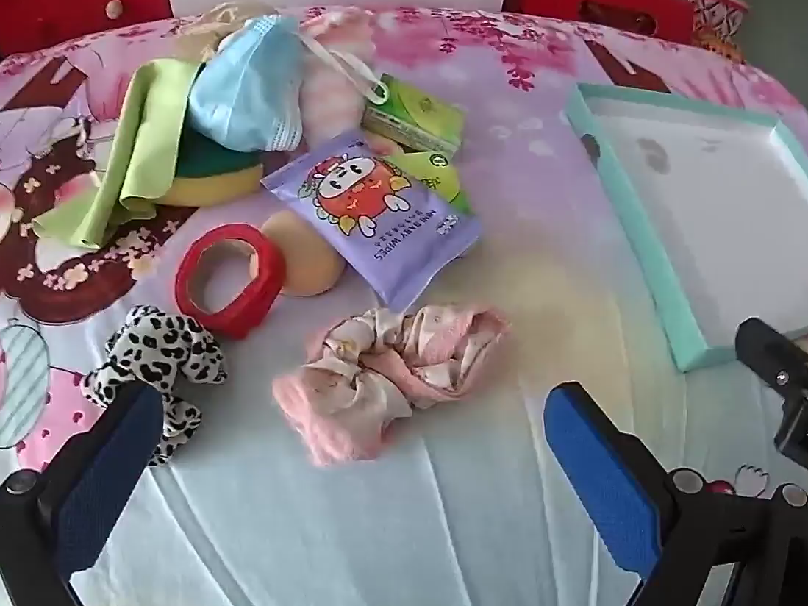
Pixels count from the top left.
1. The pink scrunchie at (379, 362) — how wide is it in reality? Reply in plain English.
Close to 1.9 inches.
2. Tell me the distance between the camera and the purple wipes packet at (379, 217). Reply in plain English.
It's about 8.5 inches away.
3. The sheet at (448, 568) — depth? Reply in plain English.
5.9 inches.
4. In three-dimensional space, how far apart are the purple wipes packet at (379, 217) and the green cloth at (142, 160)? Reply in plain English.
Approximately 5.3 inches.
